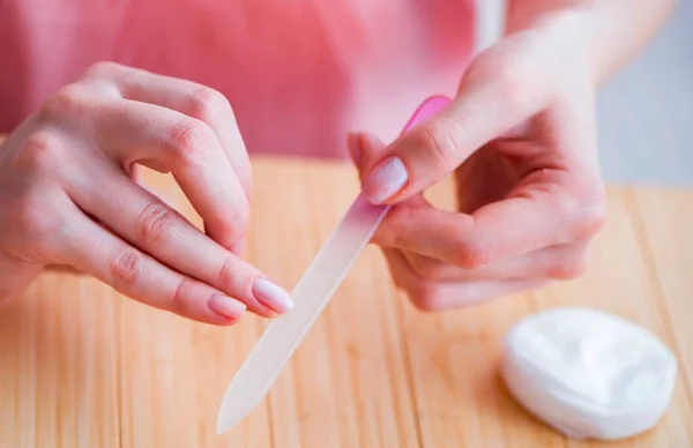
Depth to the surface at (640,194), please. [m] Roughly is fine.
0.64 meters.
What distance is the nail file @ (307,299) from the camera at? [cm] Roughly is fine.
52 centimeters.
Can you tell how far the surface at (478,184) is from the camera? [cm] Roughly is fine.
61 centimeters.
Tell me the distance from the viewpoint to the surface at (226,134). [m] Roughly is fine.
0.53 meters.
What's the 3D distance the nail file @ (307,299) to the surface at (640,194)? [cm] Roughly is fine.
18 centimeters.
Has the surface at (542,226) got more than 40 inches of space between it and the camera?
No.
